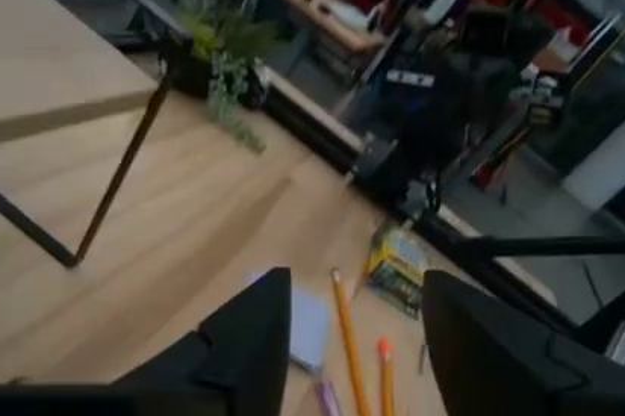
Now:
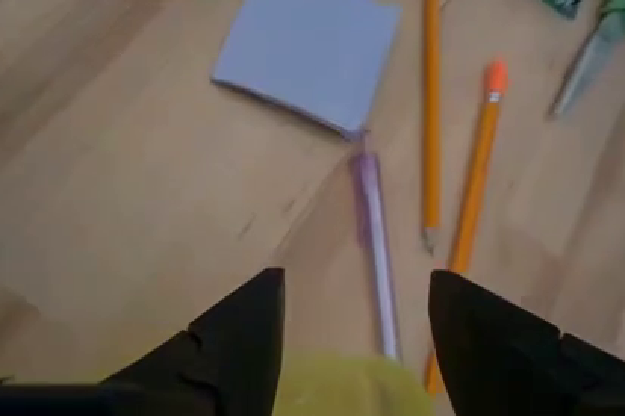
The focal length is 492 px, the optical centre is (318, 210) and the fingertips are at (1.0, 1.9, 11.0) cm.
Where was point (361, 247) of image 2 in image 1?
out of view
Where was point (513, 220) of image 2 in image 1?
out of view
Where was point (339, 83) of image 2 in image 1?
[305, 339]
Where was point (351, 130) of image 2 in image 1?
[314, 366]
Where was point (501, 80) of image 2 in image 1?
[389, 347]
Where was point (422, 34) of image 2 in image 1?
[340, 320]
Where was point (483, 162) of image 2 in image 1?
[390, 394]
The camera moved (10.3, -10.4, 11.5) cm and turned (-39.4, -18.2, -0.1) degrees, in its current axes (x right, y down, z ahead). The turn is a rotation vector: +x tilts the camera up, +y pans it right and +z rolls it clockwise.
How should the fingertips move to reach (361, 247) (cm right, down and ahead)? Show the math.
Match in image 1: out of view, so can't triangulate
Estimated depth ≈ 23.7 cm
Right of the camera = (x - centre x) · depth / focal length = (361 - 318) · 23.7 / 492 = 2.1 cm
Down from the camera = (y - centre y) · depth / focal length = (247 - 210) · 23.7 / 492 = 1.8 cm
From the fingertips = (right, down, depth) - fingertips = (2.1, 1.8, 23.7) - (1.0, 1.9, 11.0) = (1.1, -0.1, 12.7) cm
If I closed now, would that point be between the fingertips? no
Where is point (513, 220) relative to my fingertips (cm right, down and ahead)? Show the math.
Match in image 1: out of view, so can't triangulate
Estimated depth ≈ 26.9 cm
Right of the camera = (x - centre x) · depth / focal length = (513 - 318) · 26.9 / 492 = 10.7 cm
Down from the camera = (y - centre y) · depth / focal length = (220 - 210) · 26.9 / 492 = 0.5 cm
From the fingertips = (right, down, depth) - fingertips = (10.7, 0.5, 26.9) - (1.0, 1.9, 11.0) = (9.7, -1.4, 15.9) cm
If I closed now, would that point be between the fingertips? no
